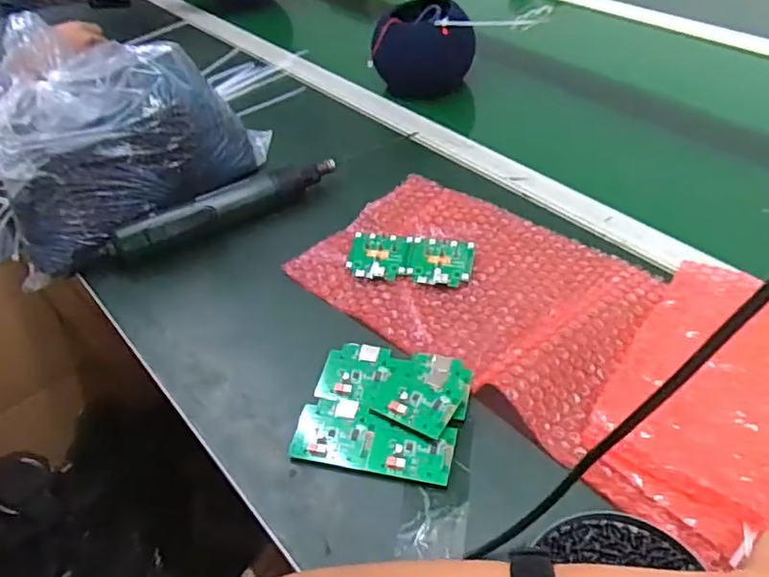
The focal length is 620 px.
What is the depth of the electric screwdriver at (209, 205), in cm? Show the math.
Opposite edges: (106, 254), (336, 163)
True span across the line of sight ~ 25.4 cm
Apparent span = sqrt((336 - 106)**2 + (254 - 163)**2) = 247 px
Distance from the camera = focal length * true span / apparent span = 620 * 25.4 / 247 = 63.8 cm
